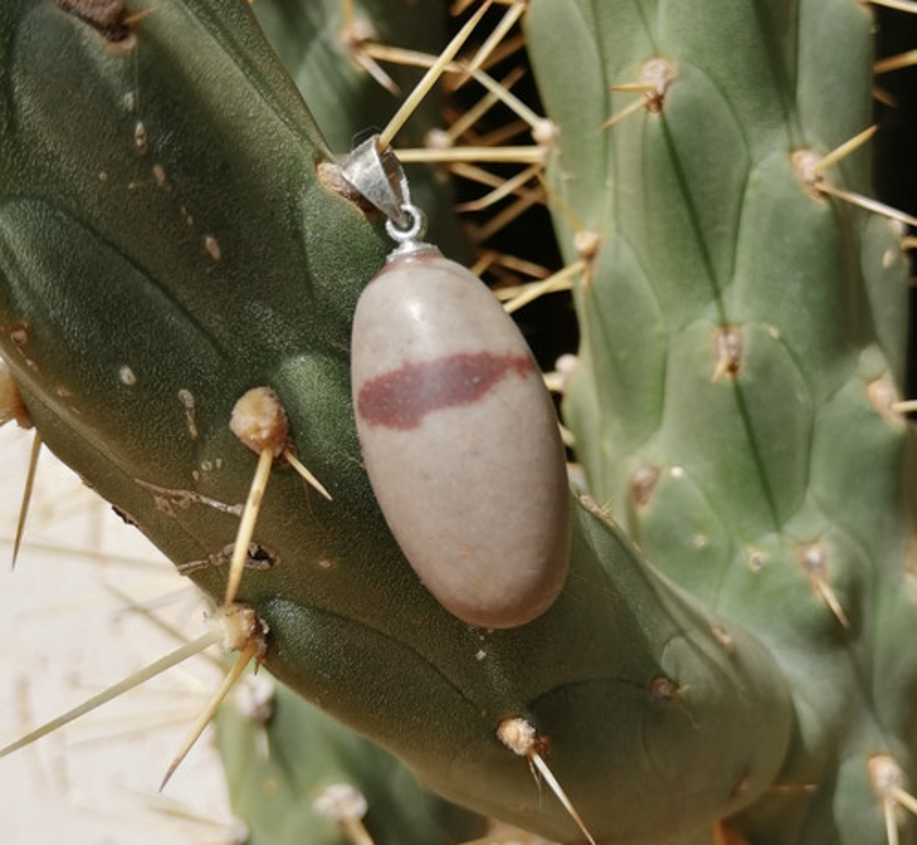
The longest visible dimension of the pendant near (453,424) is 3.9cm.
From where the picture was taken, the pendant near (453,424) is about 18.0cm away.
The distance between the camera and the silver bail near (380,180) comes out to 19.1cm.
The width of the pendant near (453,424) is 1.5cm.
